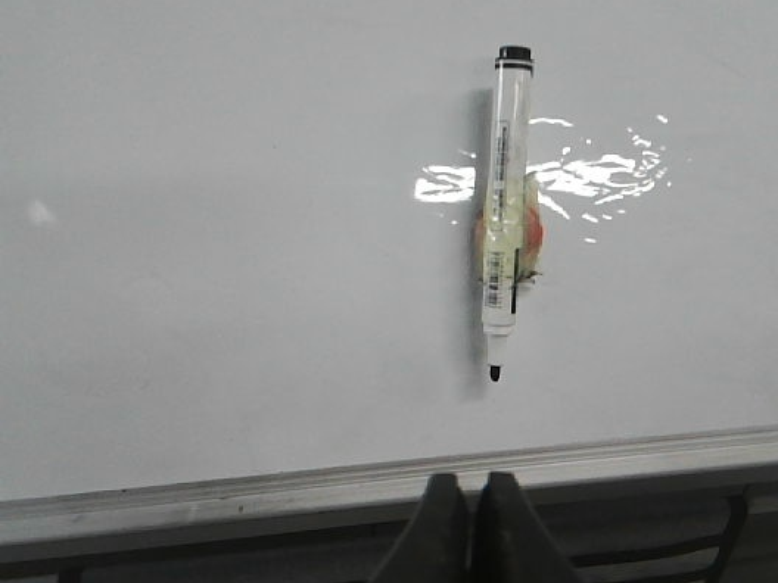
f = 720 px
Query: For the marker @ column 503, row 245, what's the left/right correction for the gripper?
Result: Close to 1.6 cm to the right.
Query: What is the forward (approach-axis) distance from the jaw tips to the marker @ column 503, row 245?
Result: 19.0 cm forward.
